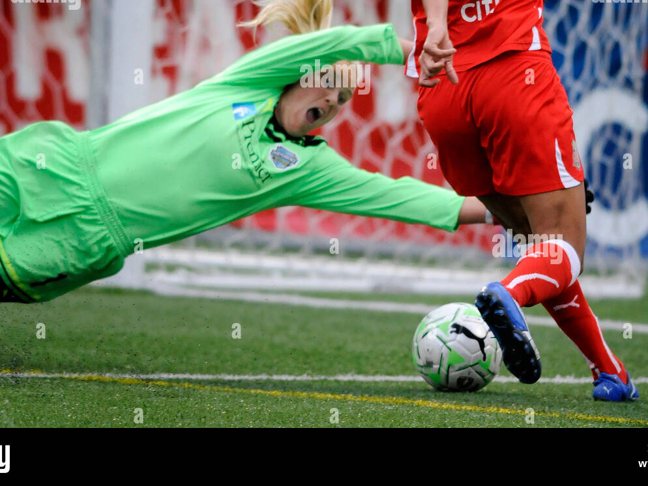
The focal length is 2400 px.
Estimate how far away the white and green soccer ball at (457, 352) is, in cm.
779.7
